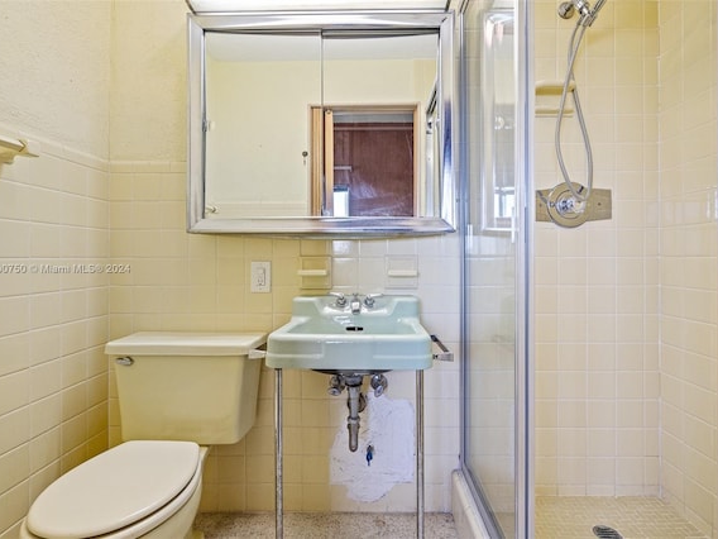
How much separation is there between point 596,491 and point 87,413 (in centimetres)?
194

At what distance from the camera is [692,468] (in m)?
1.36

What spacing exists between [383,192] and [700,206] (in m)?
1.07

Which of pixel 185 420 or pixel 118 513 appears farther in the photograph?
pixel 185 420

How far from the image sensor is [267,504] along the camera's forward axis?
158 cm

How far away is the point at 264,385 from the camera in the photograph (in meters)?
1.57

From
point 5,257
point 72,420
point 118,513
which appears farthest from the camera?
point 72,420

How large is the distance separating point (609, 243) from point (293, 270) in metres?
1.22

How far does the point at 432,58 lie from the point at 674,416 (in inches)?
62.7

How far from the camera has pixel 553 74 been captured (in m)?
1.53

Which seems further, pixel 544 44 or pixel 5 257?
pixel 544 44

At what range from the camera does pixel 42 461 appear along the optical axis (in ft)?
4.24

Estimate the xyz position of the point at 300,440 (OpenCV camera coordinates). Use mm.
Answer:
(-226, 666, 1571)

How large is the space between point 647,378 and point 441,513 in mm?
948

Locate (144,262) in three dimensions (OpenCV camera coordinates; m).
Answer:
(-0.83, -0.03, 1.59)

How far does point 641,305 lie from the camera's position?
1.50 m

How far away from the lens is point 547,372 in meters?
1.55

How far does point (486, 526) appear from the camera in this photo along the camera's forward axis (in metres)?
1.17

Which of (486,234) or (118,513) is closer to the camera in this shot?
(118,513)

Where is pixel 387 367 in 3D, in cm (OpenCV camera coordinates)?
(8, 28, 113)

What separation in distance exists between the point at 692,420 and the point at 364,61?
5.66 feet

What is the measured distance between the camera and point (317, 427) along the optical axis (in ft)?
5.15

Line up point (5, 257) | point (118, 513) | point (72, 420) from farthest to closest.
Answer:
point (72, 420), point (5, 257), point (118, 513)
